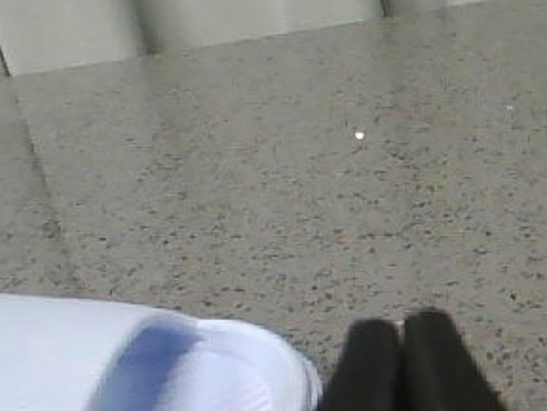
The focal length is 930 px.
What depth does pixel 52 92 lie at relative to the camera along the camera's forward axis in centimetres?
62.2

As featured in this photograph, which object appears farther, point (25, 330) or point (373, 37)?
point (373, 37)

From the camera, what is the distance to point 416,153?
41.0cm

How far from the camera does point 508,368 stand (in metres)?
0.26

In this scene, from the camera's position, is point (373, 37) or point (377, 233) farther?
point (373, 37)

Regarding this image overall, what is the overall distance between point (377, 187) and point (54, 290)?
0.13 metres

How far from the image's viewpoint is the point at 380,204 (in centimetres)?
37.2

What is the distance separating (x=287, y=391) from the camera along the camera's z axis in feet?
0.78

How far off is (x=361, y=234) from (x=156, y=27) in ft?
1.21

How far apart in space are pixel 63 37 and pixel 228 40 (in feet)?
0.37

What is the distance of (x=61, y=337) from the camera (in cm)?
24.7

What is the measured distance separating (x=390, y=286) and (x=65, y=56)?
419 mm

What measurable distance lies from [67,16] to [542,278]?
451mm

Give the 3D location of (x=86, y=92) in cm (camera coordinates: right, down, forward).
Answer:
(-11.7, -7.2, 60.6)

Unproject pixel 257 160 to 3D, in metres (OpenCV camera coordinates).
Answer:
(-0.008, -0.021, 0.442)

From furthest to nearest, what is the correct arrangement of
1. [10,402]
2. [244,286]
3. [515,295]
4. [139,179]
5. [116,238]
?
[139,179] → [116,238] → [244,286] → [515,295] → [10,402]

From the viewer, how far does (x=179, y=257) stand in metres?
0.37

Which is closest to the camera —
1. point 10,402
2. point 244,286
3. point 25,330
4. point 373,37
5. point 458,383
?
point 458,383

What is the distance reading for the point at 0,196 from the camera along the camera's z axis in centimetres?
47.3

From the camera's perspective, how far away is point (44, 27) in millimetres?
662

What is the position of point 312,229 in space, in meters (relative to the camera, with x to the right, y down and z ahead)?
(0.015, 0.009, 0.367)

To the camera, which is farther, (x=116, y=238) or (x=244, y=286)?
(x=116, y=238)

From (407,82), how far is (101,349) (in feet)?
0.97
